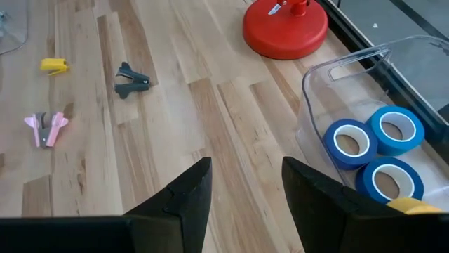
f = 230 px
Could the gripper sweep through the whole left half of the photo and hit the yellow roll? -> no
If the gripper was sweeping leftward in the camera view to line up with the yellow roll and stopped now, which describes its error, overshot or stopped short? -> overshot
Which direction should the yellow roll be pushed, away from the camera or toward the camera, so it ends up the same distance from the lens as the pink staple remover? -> away from the camera
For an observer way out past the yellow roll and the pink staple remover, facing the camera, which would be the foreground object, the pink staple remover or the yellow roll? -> the pink staple remover
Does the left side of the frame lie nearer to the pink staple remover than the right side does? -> yes
